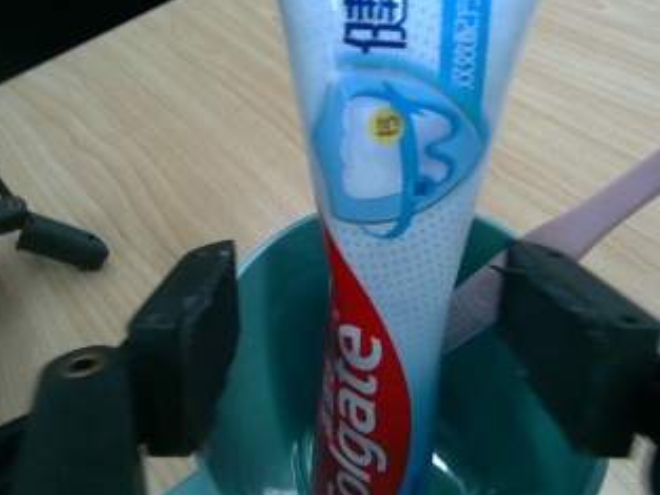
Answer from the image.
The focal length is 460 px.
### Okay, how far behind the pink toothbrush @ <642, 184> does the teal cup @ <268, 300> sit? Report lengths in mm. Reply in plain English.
Looks like 36 millimetres.

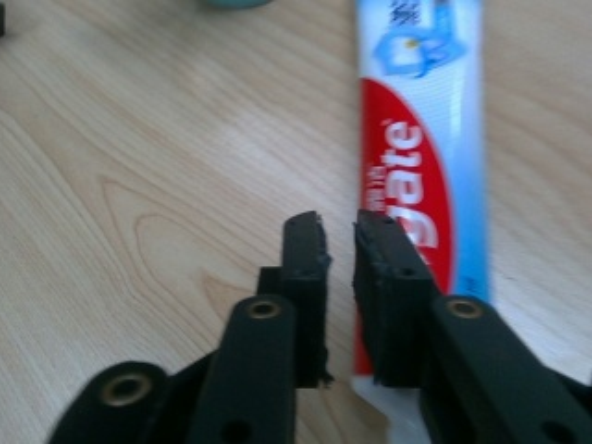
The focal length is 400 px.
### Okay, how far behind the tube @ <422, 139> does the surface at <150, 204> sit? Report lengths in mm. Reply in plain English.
Looks like 36 millimetres.

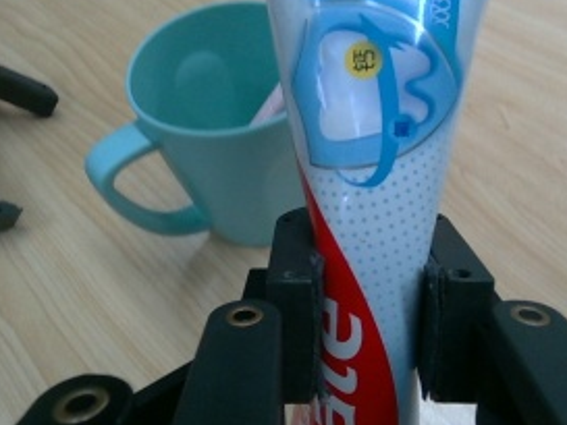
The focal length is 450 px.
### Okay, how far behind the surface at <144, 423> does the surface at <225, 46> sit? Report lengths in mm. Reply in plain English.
Looks like 168 millimetres.

